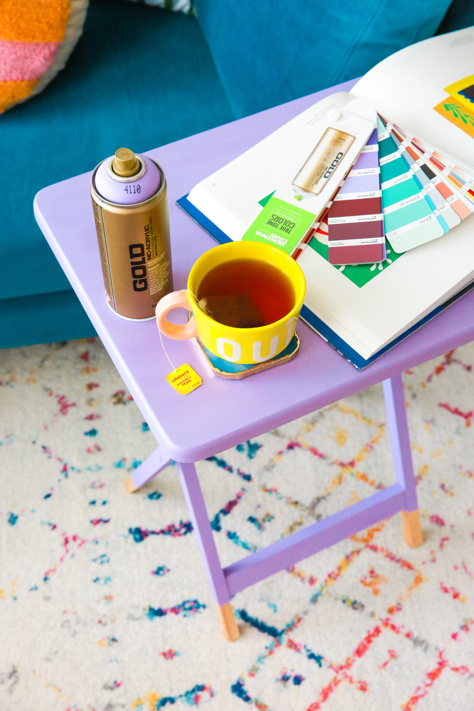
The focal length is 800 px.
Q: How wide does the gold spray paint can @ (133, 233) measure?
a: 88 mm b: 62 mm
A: b
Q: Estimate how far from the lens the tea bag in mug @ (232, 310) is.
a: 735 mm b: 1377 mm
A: a
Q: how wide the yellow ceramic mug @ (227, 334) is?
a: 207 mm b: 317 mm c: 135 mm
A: c
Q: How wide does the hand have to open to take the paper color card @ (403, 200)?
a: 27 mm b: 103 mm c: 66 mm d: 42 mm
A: d
